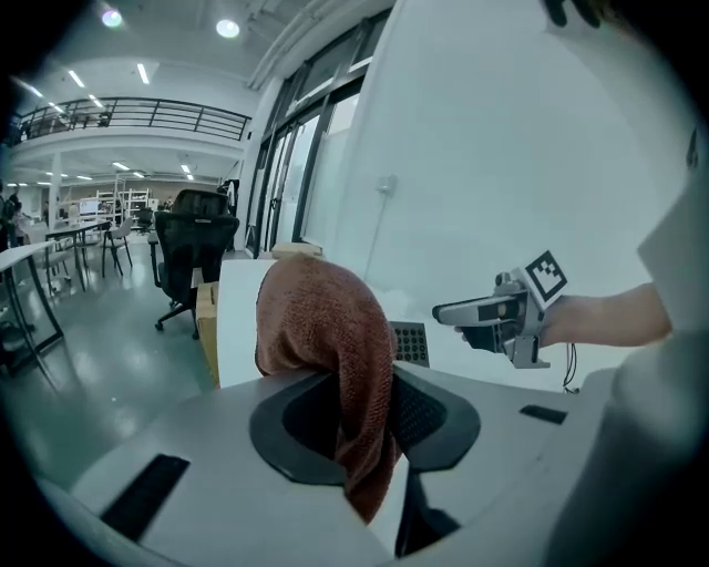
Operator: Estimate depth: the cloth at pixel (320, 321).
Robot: 8.6 cm.
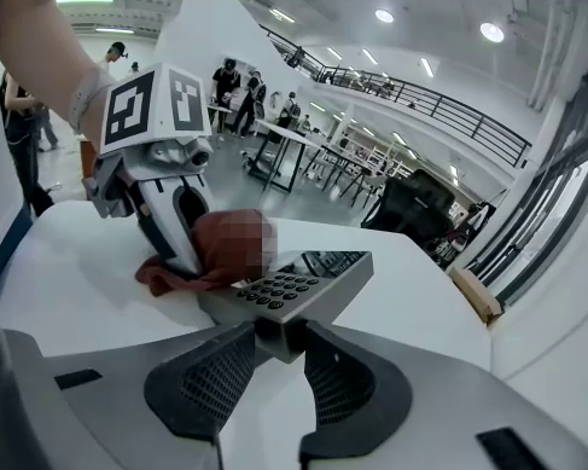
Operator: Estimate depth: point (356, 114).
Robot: 499.3 cm.
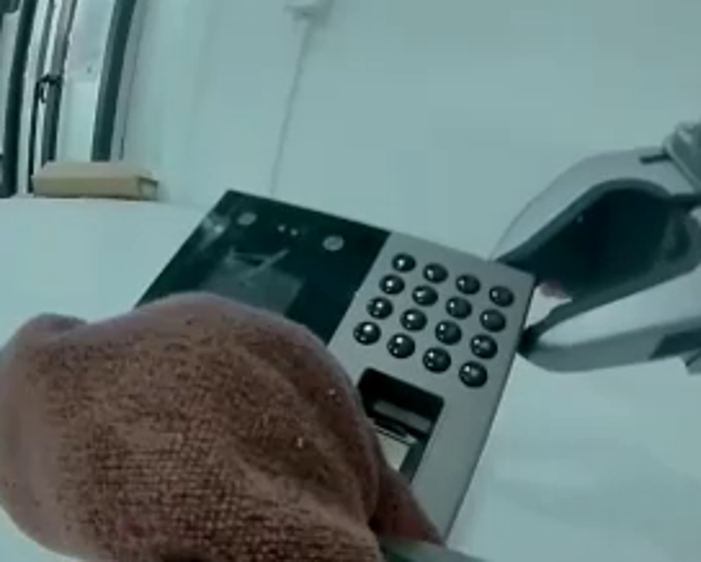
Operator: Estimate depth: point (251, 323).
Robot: 9.2 cm.
